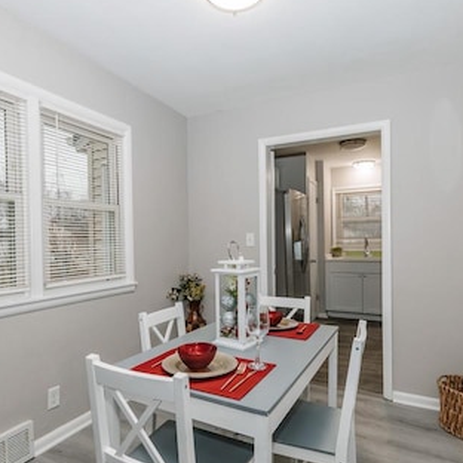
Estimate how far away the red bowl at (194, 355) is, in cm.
139.2
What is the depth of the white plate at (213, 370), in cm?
145.1
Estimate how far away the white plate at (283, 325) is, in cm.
204.9
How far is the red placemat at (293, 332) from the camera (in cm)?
194.4
